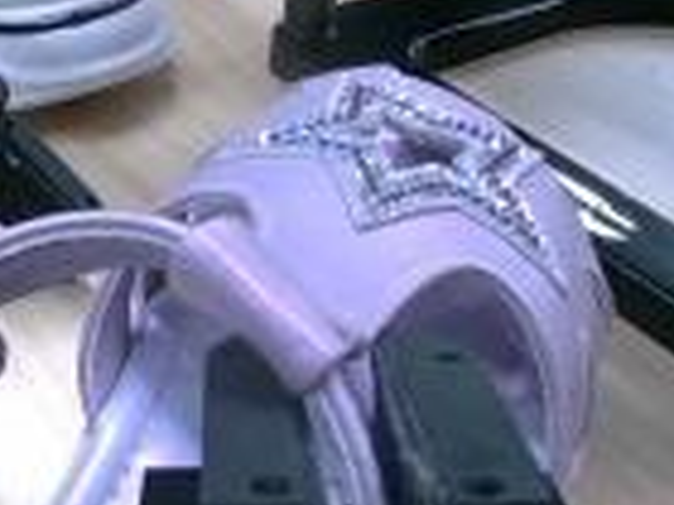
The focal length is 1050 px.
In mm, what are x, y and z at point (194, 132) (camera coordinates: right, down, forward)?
(-44, -37, 325)

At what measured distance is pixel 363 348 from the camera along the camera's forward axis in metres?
0.101

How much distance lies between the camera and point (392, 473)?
87 mm

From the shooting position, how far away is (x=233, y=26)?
1.262ft

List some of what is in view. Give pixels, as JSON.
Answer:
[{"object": "glittery star", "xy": [406, 156]}]

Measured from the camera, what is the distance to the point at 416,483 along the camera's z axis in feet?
0.264

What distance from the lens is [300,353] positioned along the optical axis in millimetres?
94

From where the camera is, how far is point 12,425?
22.2 cm

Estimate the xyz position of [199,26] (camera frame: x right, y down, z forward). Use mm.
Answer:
(-50, -81, 383)

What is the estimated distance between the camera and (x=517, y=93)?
14.14 inches

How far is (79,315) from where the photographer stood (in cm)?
25.3
